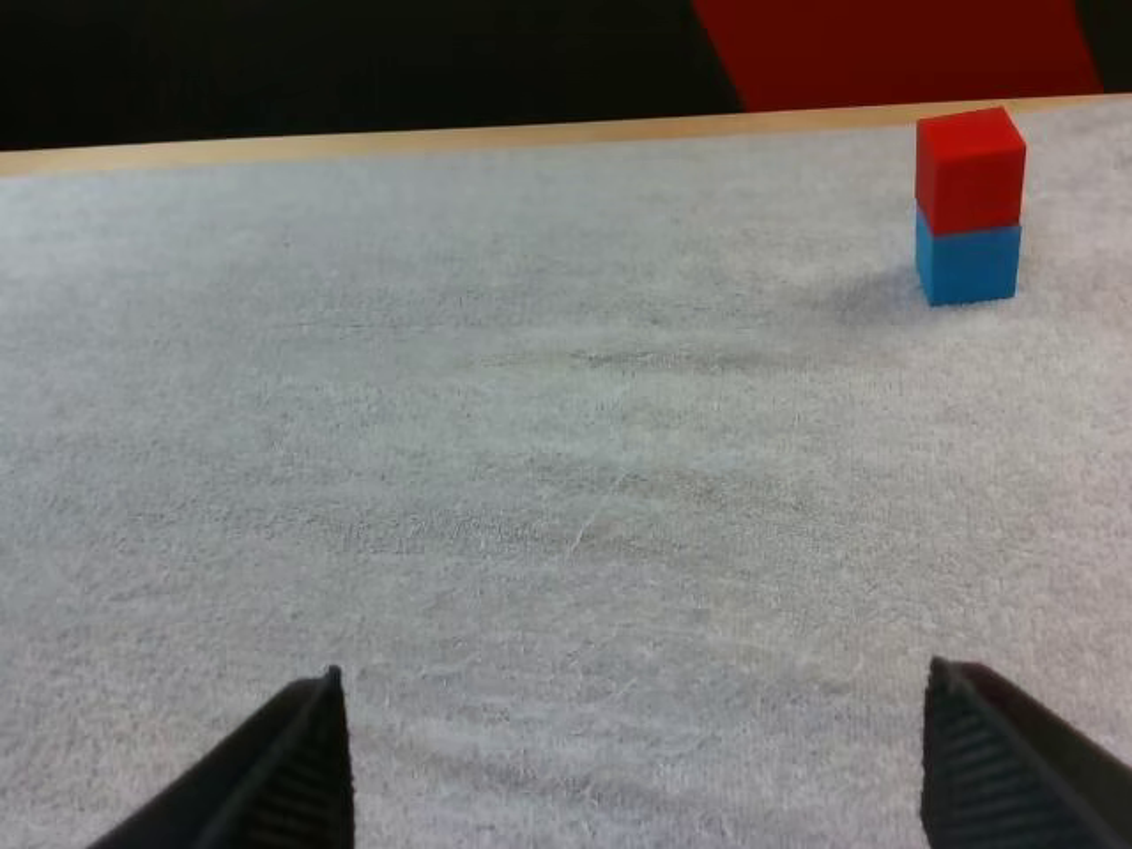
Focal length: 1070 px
**The red cube seen at 968,151 less wide than 9.2 centimetres? (Y/N)**
Y

